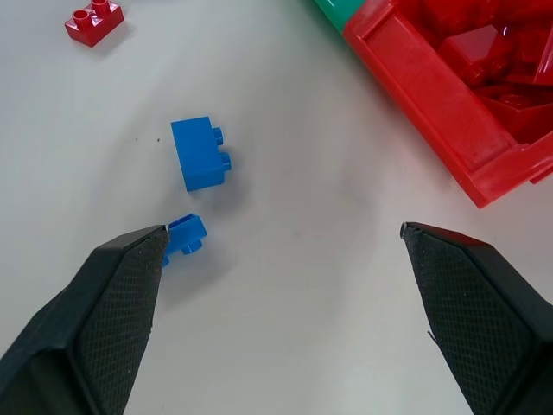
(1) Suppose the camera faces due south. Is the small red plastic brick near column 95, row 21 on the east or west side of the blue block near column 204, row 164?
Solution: east
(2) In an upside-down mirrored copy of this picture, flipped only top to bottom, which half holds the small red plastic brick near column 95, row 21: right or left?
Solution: left
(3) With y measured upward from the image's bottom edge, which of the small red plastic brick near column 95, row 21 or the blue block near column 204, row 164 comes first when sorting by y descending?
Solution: the small red plastic brick
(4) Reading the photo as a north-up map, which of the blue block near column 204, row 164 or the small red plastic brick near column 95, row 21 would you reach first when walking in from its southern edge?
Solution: the blue block
